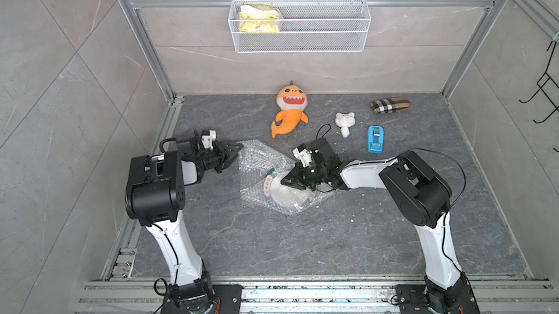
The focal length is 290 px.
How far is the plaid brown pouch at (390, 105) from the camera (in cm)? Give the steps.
Actual span ≈ 17.0 cm
Opposite edges: (370, 105), (411, 105)
Apparent span = 411 − 370 = 41 px
Distance from the camera = focal length × actual span ÷ apparent span = 290 × 17.0 ÷ 41 = 120.2 cm
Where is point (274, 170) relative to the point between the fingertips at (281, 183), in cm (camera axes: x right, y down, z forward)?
-2.3, -4.3, 0.8
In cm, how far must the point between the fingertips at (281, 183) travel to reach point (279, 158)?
8.2
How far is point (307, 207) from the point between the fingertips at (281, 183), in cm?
11.7
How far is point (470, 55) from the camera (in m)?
1.08
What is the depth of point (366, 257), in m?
0.82
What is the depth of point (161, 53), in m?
1.11
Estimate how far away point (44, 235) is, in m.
0.65
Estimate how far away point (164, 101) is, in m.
1.25
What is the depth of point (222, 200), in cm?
93.3
